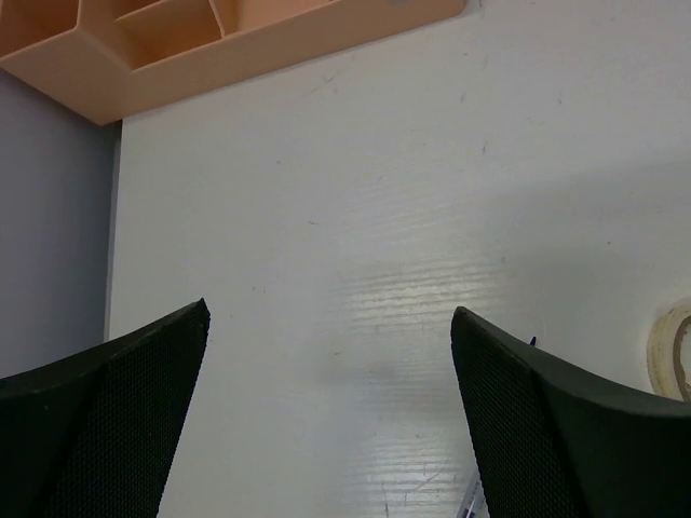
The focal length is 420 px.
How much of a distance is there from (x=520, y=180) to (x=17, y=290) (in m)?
0.355

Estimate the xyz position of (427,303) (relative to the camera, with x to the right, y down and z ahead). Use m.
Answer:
(0.049, 0.025, 0.249)

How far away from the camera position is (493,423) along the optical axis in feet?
0.342

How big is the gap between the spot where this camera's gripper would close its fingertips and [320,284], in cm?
12.6

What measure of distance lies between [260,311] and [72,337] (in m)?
0.173

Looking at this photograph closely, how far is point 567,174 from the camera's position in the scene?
0.238 metres

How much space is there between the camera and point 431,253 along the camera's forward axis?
0.255 metres

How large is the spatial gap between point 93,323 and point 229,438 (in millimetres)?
171

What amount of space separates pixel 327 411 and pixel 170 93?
28.0 cm

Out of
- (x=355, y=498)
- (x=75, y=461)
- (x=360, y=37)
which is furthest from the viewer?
(x=360, y=37)

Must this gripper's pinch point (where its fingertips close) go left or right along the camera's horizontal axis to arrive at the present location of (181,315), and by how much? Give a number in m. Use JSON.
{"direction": "left", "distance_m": 0.043}

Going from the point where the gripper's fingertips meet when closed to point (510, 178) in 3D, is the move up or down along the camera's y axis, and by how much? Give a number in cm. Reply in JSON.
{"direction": "up", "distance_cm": 6.7}

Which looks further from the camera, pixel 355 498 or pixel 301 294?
pixel 301 294

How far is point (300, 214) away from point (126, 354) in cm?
20.3

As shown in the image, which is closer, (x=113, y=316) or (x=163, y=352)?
(x=163, y=352)

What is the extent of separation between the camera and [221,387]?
0.927 feet

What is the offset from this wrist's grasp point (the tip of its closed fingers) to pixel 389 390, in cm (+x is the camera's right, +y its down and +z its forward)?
(3.2, 5.7, 9.6)

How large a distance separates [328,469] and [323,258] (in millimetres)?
128

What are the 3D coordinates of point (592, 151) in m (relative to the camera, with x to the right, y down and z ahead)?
(0.140, -0.062, 0.236)

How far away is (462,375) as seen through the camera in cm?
13.3

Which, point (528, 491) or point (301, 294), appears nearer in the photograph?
point (528, 491)

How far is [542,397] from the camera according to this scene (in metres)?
0.079

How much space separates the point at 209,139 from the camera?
33.4cm

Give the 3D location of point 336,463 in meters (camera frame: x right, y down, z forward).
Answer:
(-0.004, 0.118, 0.247)

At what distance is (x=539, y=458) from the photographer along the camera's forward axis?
80 mm

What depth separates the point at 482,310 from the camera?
0.780ft

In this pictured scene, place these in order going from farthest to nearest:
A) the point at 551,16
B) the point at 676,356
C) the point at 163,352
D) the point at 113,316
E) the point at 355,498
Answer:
the point at 113,316 → the point at 551,16 → the point at 355,498 → the point at 676,356 → the point at 163,352
